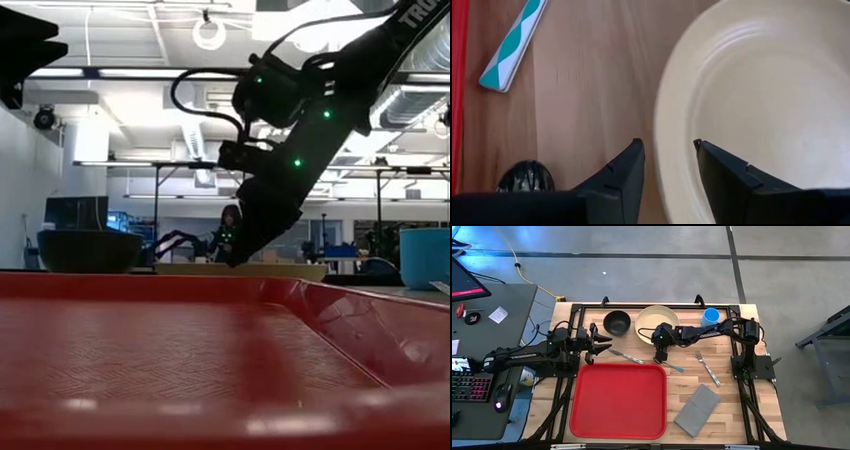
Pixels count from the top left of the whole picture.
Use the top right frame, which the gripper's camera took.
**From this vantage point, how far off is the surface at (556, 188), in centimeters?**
12.7 centimeters

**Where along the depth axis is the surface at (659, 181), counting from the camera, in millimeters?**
135 millimeters

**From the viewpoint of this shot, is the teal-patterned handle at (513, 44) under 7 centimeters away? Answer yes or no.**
No

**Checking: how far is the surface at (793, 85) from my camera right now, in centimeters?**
18.5 centimeters

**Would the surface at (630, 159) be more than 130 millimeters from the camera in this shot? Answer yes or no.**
No

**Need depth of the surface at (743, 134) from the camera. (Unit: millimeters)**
161 millimeters

